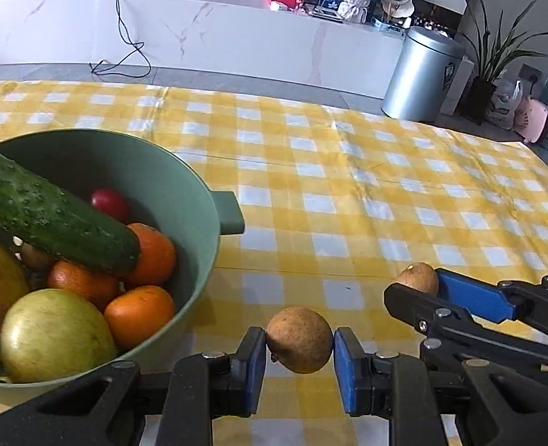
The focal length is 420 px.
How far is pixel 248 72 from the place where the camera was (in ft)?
5.52

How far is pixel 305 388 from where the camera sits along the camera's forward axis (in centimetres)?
24.7

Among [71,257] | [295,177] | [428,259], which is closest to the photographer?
[71,257]

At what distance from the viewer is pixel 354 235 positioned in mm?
373

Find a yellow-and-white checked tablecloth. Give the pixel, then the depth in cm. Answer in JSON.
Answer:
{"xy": [414, 201], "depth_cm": 44.0}

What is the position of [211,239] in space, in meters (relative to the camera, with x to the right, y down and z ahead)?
(-0.034, 0.009, 0.224)

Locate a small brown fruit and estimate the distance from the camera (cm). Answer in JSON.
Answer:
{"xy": [300, 339], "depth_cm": 14.5}

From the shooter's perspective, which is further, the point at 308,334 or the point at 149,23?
the point at 149,23

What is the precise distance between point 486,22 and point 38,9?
6.800 feet

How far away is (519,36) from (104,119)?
2.17 metres

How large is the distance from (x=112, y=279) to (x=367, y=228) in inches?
9.33

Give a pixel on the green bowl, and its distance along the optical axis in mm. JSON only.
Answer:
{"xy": [197, 201], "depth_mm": 253}

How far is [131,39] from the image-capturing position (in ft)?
4.97

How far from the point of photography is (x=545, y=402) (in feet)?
0.23

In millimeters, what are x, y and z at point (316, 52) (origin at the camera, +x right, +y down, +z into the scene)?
(173, -723, 1662)

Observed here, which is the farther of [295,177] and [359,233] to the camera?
[295,177]

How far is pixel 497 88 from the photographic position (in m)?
1.89

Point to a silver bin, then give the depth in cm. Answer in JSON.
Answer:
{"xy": [422, 73], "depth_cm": 151.7}

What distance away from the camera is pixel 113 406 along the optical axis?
7.6cm

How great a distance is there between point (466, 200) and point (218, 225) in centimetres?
35.8

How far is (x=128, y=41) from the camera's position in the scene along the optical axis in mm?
1508
